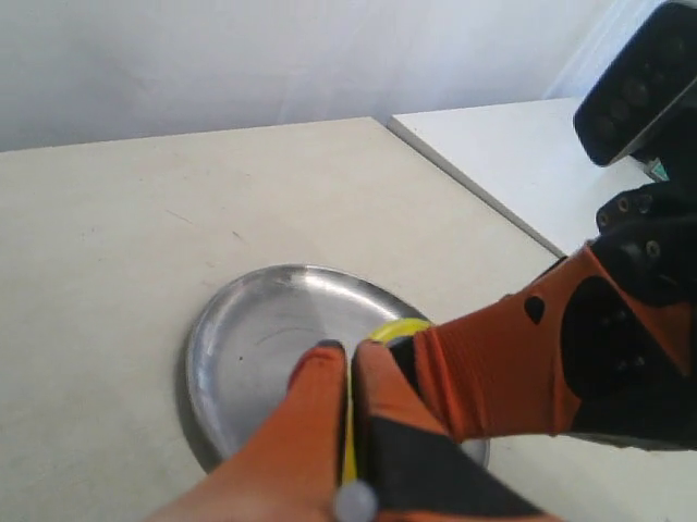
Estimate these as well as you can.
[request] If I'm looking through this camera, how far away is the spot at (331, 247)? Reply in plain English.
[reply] Close to 58.8 cm.
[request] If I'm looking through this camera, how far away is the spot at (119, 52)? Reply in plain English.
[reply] Close to 63.9 cm.
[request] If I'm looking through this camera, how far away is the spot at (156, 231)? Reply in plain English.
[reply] Close to 50.4 cm.
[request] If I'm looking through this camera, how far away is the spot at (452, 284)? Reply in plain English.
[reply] Close to 62.2 cm.
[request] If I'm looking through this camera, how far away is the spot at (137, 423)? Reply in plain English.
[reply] Close to 35.9 cm.
